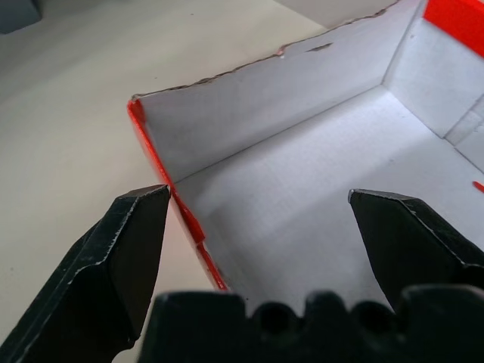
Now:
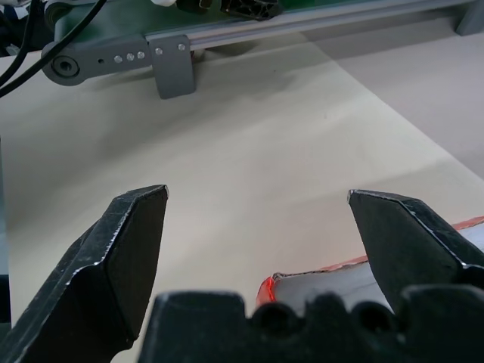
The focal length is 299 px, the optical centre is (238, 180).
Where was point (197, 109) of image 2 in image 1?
[44, 34]
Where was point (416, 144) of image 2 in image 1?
[281, 21]
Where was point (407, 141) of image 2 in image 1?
[273, 21]
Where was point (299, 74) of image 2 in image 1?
out of view
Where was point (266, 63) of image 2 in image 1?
out of view
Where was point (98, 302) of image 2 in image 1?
on the gripper
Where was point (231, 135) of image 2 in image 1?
[88, 53]
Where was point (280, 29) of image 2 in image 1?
out of view
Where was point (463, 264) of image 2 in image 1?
on the gripper
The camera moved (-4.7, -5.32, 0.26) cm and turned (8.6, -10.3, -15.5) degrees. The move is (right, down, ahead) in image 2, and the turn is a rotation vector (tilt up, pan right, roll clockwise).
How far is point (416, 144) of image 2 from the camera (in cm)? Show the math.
In image 1: (281, 21)
Lens distortion: small
Corrected for the turn = (281, 21) rotated by (-8.6, 10.3, 15.5) degrees = (368, 91)
Shift in y = 91 - 144 = -53 px
Pixels from centre = 91 - 180 = -89 px
Depth = (focal length × move down - pixels from centre × move ahead) / shift = (299 × (-5.32) - (-89) × 0.26) / (-53) = (-1590.68 - (-23.14)) / (-53) = -1567.54 / (-53) = 29.6 cm
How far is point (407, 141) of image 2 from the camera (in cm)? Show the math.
In image 1: (273, 21)
Lens distortion: small
Corrected for the turn = (273, 21) rotated by (-8.6, 10.3, 15.5) degrees = (360, 90)
Shift in y = 90 - 141 = -51 px
Pixels from centre = 90 - 180 = -90 px
Depth = (focal length × move down - pixels from centre × move ahead) / shift = (299 × (-5.32) - (-90) × 0.26) / (-51) = (-1590.68 - (-23.4)) / (-51) = -1567.28 / (-51) = 30.7 cm
